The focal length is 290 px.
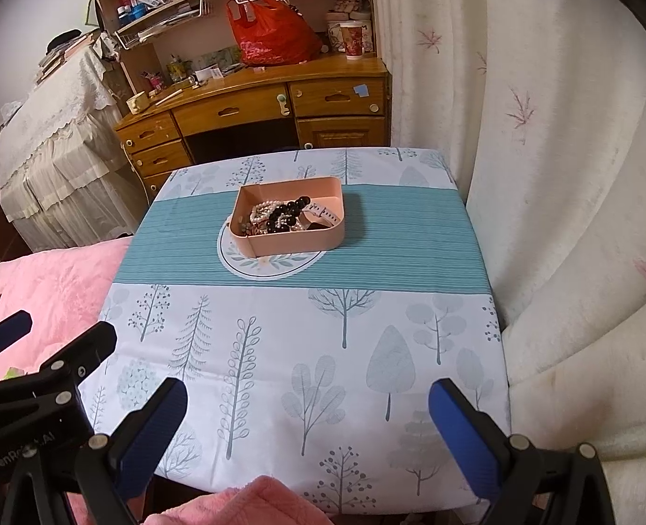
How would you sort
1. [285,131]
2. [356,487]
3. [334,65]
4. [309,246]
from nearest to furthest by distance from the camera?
[356,487], [309,246], [334,65], [285,131]

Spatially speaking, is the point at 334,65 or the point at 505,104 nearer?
the point at 505,104

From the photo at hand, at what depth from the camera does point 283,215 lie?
47.2 cm

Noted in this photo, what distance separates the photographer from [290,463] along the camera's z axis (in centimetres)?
26.1

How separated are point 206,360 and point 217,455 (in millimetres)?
130

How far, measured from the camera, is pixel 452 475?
23.0cm

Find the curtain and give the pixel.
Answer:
(564, 254)

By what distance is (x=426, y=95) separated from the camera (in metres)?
0.569

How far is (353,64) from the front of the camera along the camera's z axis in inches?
34.89

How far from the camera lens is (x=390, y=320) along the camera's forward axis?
35.7cm

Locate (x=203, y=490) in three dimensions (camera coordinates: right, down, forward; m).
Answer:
(-0.145, 0.276, 0.245)

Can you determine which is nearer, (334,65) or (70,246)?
(334,65)

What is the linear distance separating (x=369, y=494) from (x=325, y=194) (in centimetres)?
46.1

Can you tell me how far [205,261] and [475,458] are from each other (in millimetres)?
465

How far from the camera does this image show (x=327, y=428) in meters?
0.284

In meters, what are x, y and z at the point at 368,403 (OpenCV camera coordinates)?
(0.054, 0.159, 0.297)

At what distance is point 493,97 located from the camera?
271mm

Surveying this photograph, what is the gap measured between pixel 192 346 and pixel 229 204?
293 millimetres
